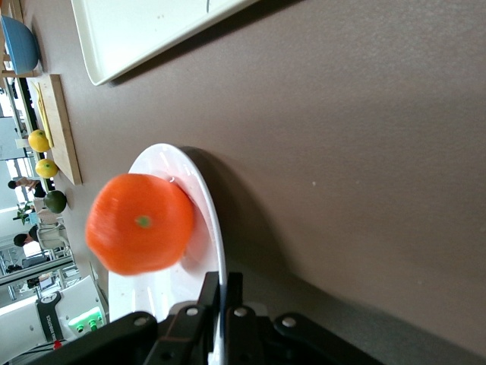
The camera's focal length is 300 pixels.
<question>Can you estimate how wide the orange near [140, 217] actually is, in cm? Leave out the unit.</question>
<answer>6.8</answer>
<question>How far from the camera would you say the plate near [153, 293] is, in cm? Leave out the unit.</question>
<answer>28.1</answer>
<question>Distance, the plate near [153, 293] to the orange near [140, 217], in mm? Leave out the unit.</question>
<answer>127</answer>
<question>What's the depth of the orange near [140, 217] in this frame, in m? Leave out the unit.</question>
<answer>0.189</answer>
